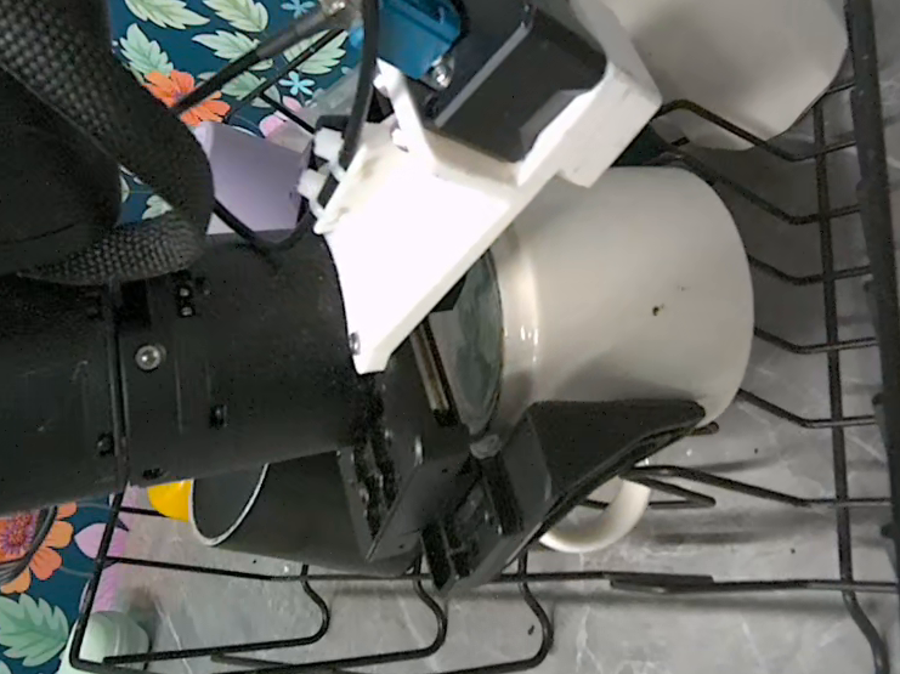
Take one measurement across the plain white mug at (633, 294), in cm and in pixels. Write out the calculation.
Physical span ≈ 9.0 cm
Edges: (453, 306), (752, 287)
Span in the image = √((752 − 453)² + (306 − 287)²) = 300 px
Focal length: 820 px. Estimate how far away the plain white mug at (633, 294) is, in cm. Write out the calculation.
Depth = focal length × physical span ÷ span in the image = 820 × 9.0 ÷ 300 = 24.6 cm
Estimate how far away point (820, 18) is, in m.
0.327
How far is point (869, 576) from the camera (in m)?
0.276
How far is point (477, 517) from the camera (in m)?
0.208
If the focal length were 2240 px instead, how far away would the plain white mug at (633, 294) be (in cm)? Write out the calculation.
Depth = focal length × physical span ÷ span in the image = 2240 × 9.0 ÷ 300 = 67.2 cm
